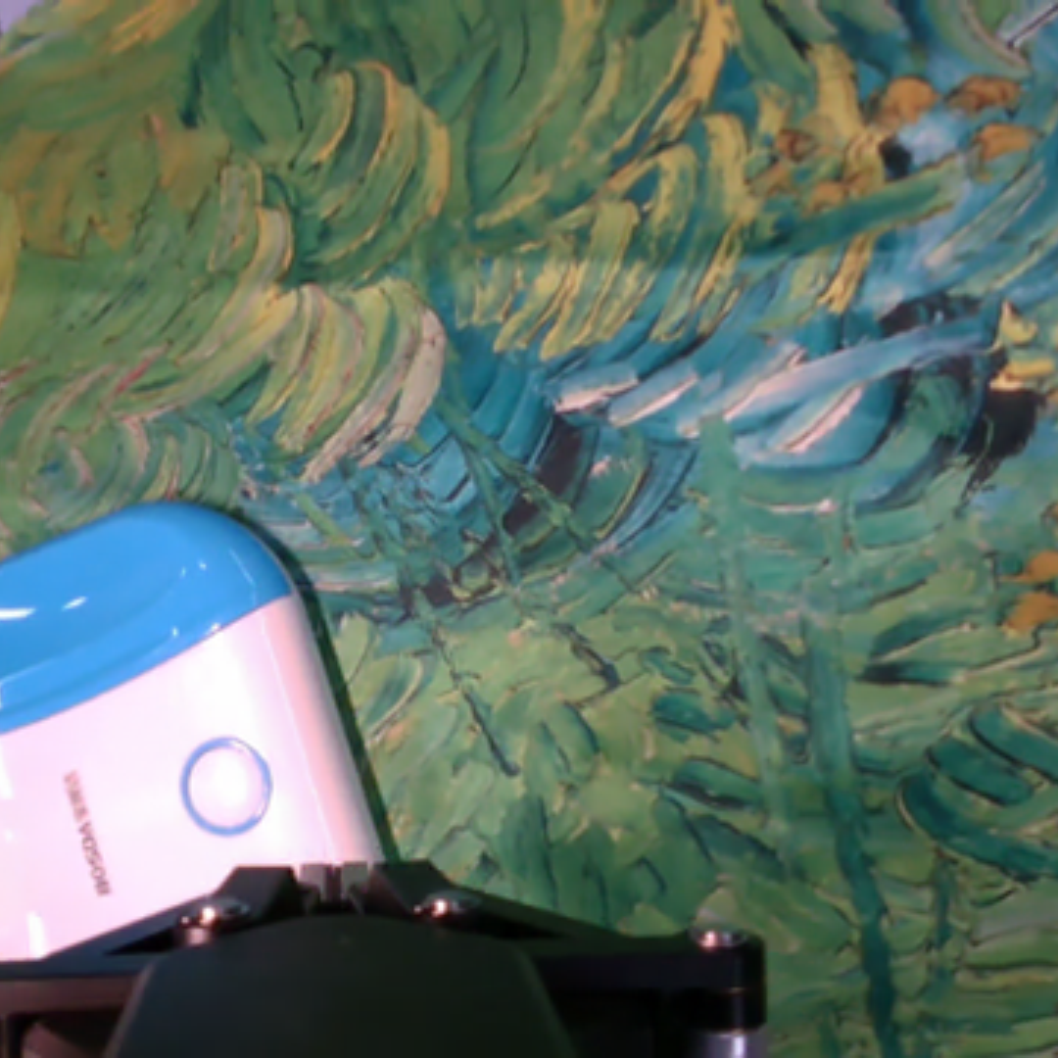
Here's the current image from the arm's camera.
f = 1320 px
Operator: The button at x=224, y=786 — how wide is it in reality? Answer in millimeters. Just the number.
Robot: 25
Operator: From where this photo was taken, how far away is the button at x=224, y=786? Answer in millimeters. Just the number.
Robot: 362
